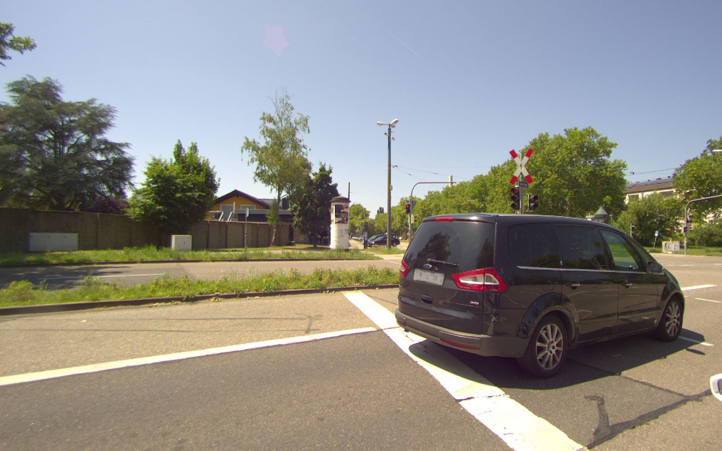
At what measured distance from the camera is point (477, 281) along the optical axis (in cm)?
354

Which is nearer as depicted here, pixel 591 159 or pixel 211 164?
pixel 211 164

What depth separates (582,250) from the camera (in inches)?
177

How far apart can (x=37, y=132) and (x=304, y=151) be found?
3251cm

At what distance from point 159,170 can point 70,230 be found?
20.5ft

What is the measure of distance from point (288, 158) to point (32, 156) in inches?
1167

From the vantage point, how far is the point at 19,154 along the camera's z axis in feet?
132

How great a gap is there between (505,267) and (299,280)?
6.28m

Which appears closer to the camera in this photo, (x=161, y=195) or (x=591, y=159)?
(x=161, y=195)

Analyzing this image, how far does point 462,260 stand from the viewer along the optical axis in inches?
139

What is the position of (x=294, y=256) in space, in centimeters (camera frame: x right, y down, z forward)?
(-313, 141, 1781)

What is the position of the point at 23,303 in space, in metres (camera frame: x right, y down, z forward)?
(-5.63, 1.25, 6.32)

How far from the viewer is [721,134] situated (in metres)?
46.9

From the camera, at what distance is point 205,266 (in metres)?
13.0

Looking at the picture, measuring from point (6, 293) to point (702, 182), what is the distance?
5923 centimetres

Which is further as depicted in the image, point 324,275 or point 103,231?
point 103,231

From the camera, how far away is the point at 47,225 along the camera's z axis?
23018 mm

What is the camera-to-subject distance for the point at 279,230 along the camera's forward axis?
40.9 meters

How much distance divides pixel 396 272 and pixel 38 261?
14705 millimetres

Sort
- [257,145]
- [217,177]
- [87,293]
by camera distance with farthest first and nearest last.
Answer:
1. [257,145]
2. [217,177]
3. [87,293]

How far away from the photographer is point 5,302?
6380 millimetres

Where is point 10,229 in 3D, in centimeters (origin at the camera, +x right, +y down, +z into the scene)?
(-1957, 21, 2118)

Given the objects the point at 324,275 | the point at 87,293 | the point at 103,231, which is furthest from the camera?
the point at 103,231
